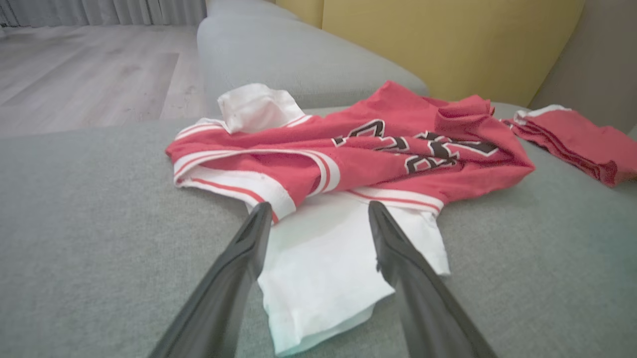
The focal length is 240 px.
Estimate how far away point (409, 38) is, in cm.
77.6
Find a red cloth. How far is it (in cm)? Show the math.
Location: (423, 149)
Edge pixels: (173, 162), (517, 140)
Apparent size = sqrt((517 - 173)**2 + (162 - 140)**2) = 345 px
True size ~ 31.1 cm
Distance = focal length * true size / apparent size = 240 * 31.1 / 345 = 21.6 cm
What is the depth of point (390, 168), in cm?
20.2
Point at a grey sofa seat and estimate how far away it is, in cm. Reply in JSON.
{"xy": [262, 47], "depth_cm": 66.9}
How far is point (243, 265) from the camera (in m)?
0.077
